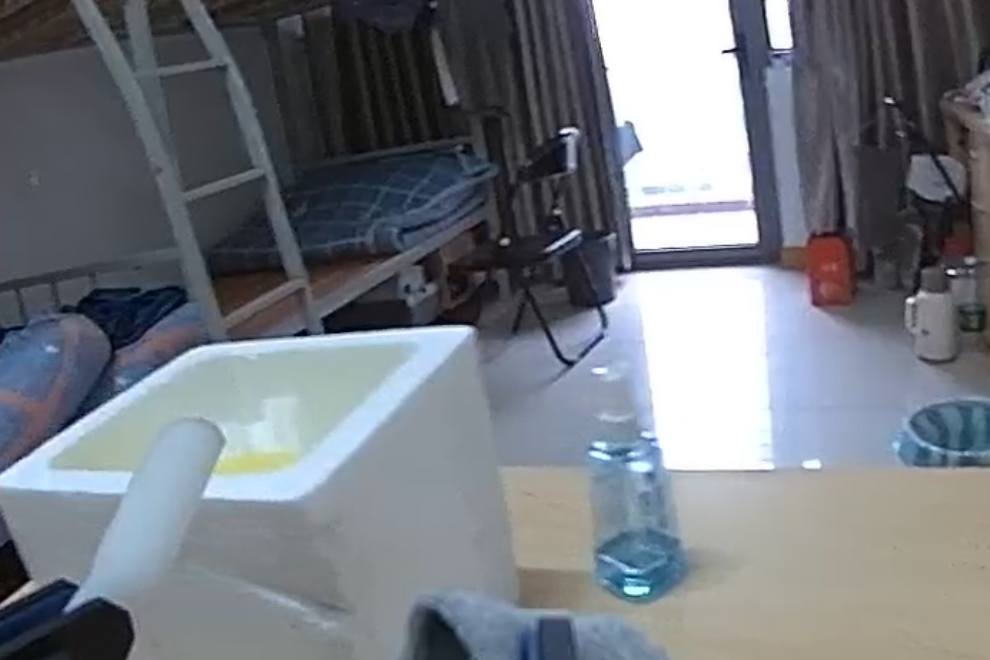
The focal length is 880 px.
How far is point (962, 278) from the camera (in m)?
2.40
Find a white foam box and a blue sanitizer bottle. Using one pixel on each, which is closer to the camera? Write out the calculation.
White foam box: at (352, 497), depth ≈ 30.9 cm
Blue sanitizer bottle: at (638, 541), depth ≈ 45.4 cm
Compare the depths: 30.9 < 45.4
Closer: white foam box
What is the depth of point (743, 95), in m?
3.47
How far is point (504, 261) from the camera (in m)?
3.00
